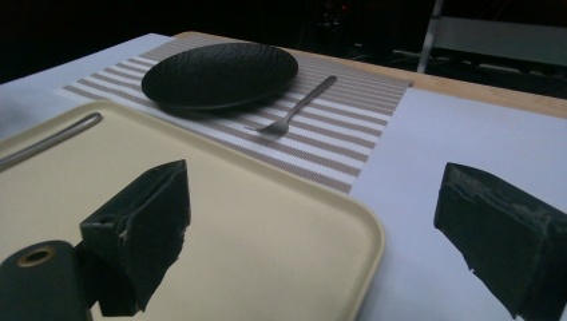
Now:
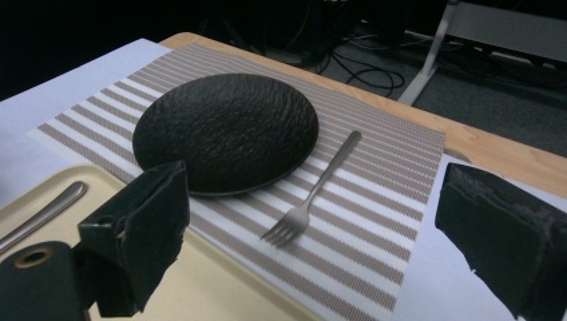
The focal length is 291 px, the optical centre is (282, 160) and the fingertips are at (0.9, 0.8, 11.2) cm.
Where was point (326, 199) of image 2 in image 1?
[305, 116]
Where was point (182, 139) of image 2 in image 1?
[183, 85]
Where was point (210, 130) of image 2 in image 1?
[207, 79]
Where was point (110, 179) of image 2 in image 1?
[123, 111]
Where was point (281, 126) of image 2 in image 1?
[267, 73]
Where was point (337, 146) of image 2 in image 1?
[314, 85]
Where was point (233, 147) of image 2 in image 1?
[225, 89]
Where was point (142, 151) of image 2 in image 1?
[149, 90]
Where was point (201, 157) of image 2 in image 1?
[198, 94]
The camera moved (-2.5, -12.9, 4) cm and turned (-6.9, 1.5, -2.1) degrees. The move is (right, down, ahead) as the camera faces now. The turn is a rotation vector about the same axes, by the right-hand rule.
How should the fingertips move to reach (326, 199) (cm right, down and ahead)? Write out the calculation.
In image 1: (305, 116)
Lens distortion: small
With the camera's turn undone = (305, 116) rotated by (6.9, -1.5, 2.1) degrees = (300, 80)
Disparity in y = 80 - 199 = -119 px
Pixels from centre = 80 - 160 = -80 px
Depth = (focal length × move down - pixels from centre × move ahead) / disparity = (291 × (-12.9) - (-80) × 4) / (-119) = (-3753.9 - (-320)) / (-119) = -3433.9 / (-119) = 28.9 cm
Right of the camera = (x - centre x) × depth / focal length = (326 - 282) × 28.9 / 291 = 4.4 cm
Down from the camera = (y - centre y) × depth / focal length = (199 - 160) × 28.9 / 291 = 3.9 cm
From the fingertips = (right, down, depth) - fingertips = (4.4, 3.9, 28.9) - (0.9, 0.8, 11.2) = (3.5, 3.1, 17.7) cm
Between the fingers? no
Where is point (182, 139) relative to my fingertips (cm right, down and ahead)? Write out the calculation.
In image 1: (183, 85)
Lens distortion: small
With the camera's turn undone = (183, 85) rotated by (6.9, -1.5, 2.1) degrees = (174, 41)
Disparity in y = 41 - 139 = -98 px
Pixels from centre = 41 - 160 = -119 px
Depth = (focal length × move down - pixels from centre × move ahead) / disparity = (291 × (-12.9) - (-119) × 4) / (-98) = (-3753.9 - (-476)) / (-98) = -3277.9 / (-98) = 33.4 cm
Right of the camera = (x - centre x) × depth / focal length = (182 - 282) × 33.4 / 291 = -11.5 cm
Down from the camera = (y - centre y) × depth / focal length = (139 - 160) × 33.4 / 291 = -2.4 cm
From the fingertips = (right, down, depth) - fingertips = (-11.5, -2.4, 33.4) - (0.9, 0.8, 11.2) = (-12.4, -3.2, 22.2) cm
Between the fingers? no
